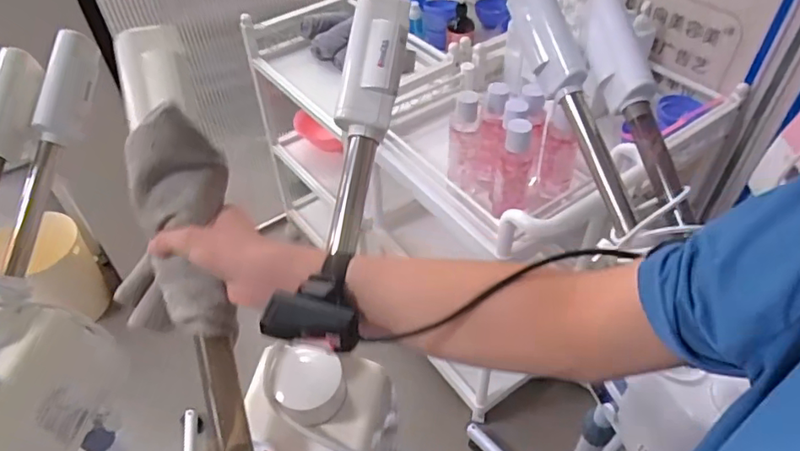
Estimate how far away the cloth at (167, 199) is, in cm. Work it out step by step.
Edges: (173, 103), (156, 330)
Real span: about 20.4 cm
Span in the image = sqrt((173 - 156)^2 + (330 - 103)^2) = 228 px
Focal length: about 550 px
Distance = focal length * real span / span in the image = 550 * 20.4 / 228 = 49.2 cm
